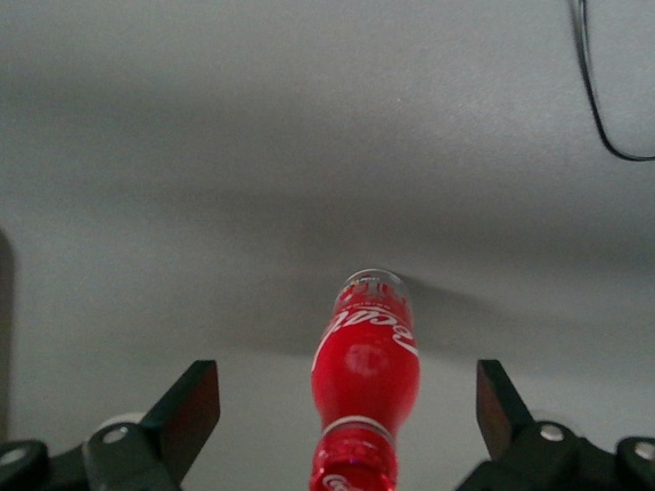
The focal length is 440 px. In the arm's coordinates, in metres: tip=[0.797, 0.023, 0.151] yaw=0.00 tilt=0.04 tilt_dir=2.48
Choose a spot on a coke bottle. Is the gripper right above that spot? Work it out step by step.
Coke bottle: at (367, 360)
Going straight down, the gripper lands at: (352, 324)
Offset right in the picture ≈ 0.008 m
Offset up in the picture ≈ -0.008 m
Picture right, in the arm's axes = (cos(yaw), sin(yaw)) = (cos(0.00), sin(0.00)) = (1.000, 0.000)
Picture up, in the arm's axes = (-sin(yaw), cos(yaw)) = (0.000, 1.000)
Move = offset right * picture right + offset up * picture up = 0.008 * (1.000, 0.000) + (-0.008) * (0.000, 1.000) = (0.008, -0.008) m
Goal = tip + move = (0.797, 0.023) + (0.008, -0.008) = (0.805, 0.015) m
Length of the move = sqrt(0.008^2 + (-0.008)^2) = 0.011 m
Lined up (within 0.02 m)? 0.011 < 0.02, so yes
